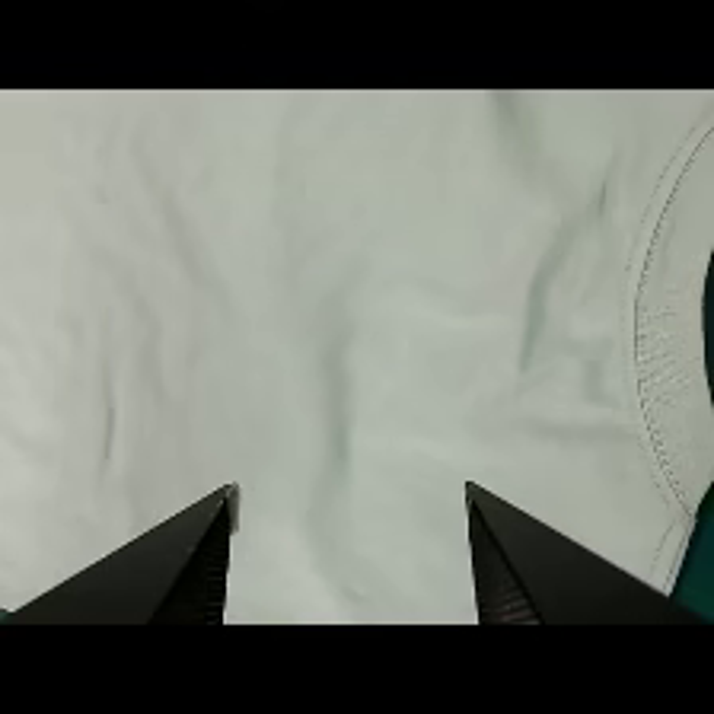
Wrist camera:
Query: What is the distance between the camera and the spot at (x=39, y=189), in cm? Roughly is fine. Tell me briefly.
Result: Close to 42 cm.
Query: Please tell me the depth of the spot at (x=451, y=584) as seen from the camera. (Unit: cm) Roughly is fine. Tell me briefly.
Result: Its depth is about 32 cm.
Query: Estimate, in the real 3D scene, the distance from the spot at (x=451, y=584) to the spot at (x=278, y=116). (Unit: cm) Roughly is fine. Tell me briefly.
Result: ~24 cm
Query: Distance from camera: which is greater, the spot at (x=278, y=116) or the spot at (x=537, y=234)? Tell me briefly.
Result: The spot at (x=278, y=116), I'd say.
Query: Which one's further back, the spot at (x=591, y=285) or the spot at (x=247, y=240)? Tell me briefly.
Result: The spot at (x=247, y=240) sits farther back.
